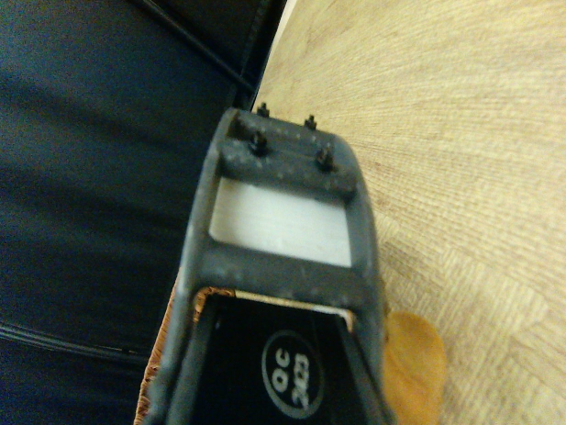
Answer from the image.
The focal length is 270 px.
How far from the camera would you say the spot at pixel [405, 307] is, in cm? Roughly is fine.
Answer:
13 cm.
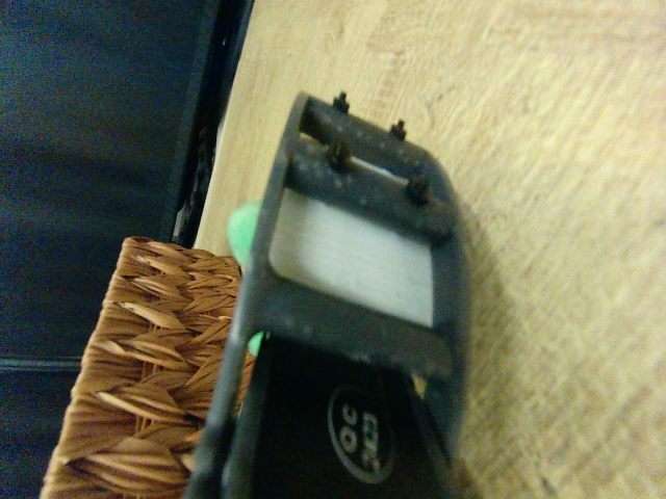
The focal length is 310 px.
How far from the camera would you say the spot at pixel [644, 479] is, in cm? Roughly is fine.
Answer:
4 cm.
